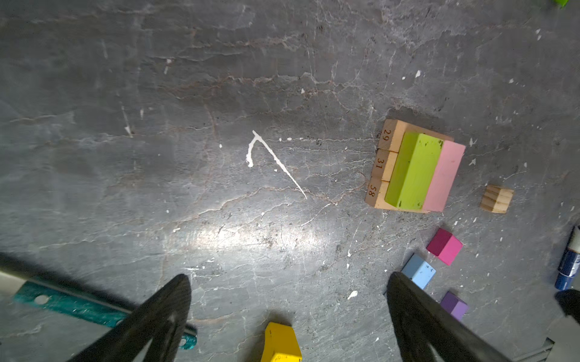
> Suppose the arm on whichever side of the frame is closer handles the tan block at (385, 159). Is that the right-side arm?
yes
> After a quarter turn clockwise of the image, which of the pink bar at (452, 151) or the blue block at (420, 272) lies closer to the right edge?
the pink bar
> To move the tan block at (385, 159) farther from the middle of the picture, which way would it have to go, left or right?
right
